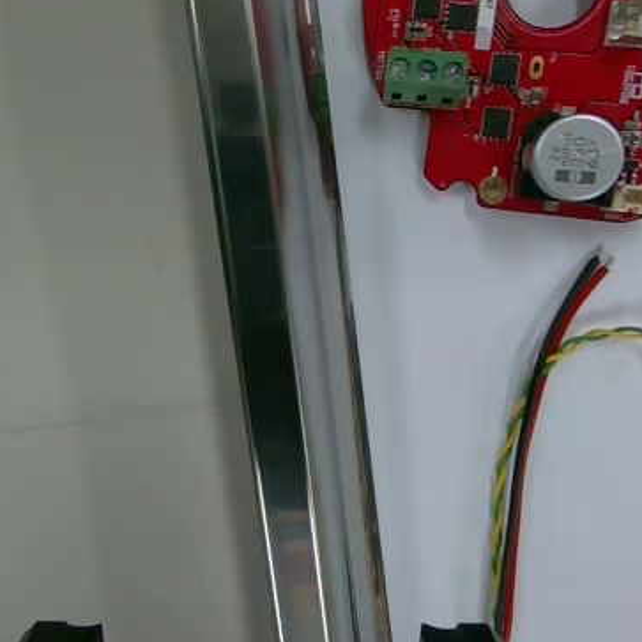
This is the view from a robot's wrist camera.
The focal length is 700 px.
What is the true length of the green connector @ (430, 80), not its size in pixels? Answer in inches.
0.6
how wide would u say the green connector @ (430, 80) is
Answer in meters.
0.011
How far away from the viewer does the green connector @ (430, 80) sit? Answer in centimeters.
13.8
